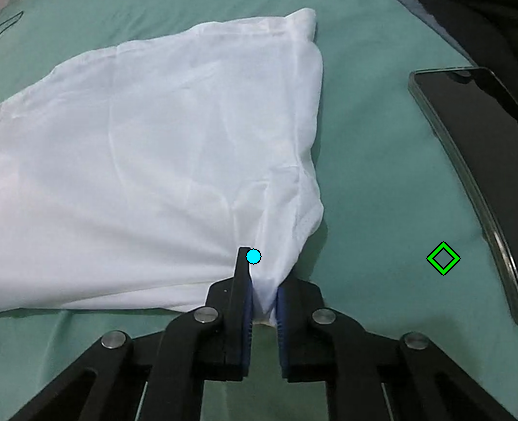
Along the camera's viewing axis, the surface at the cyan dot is 11.7 cm out.
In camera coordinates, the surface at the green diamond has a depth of 12.1 cm.
